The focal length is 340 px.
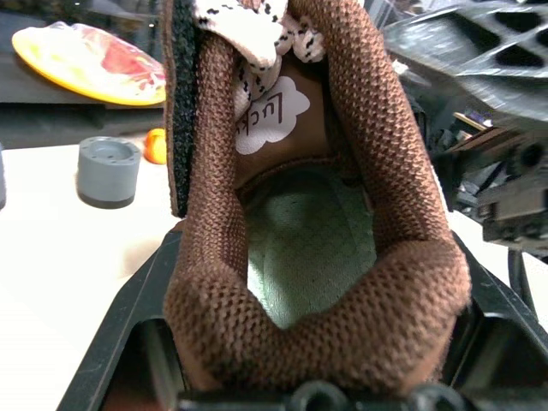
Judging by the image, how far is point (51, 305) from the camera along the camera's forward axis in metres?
0.26

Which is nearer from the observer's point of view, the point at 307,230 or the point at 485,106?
the point at 485,106

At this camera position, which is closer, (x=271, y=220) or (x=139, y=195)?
(x=271, y=220)

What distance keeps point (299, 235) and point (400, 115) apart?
0.05 m

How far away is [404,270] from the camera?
52 mm

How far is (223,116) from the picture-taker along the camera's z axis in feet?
0.21

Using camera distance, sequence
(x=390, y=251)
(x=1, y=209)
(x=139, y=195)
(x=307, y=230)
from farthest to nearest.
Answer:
(x=139, y=195), (x=1, y=209), (x=307, y=230), (x=390, y=251)

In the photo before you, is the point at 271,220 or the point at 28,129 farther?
the point at 28,129

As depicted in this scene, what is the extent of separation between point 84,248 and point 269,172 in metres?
0.29

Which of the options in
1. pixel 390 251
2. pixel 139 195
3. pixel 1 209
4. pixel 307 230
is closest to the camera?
pixel 390 251

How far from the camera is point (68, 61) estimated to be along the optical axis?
0.39m

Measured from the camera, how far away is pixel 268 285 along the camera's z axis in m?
0.10

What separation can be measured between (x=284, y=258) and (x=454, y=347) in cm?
4.7

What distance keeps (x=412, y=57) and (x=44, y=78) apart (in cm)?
43.6

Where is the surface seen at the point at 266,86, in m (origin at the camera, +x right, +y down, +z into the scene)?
(-0.002, -0.026, 0.072)

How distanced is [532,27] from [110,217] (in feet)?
1.20

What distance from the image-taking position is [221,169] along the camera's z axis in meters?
0.06

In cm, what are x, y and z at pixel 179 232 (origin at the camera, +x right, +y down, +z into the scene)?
(-2.6, 0.7, 9.3)

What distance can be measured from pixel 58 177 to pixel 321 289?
15.29 inches

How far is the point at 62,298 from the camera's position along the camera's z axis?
0.26 m

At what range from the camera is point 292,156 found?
0.265 feet

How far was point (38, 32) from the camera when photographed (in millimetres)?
402

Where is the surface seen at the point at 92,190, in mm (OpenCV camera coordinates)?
(-191, -17, 352)
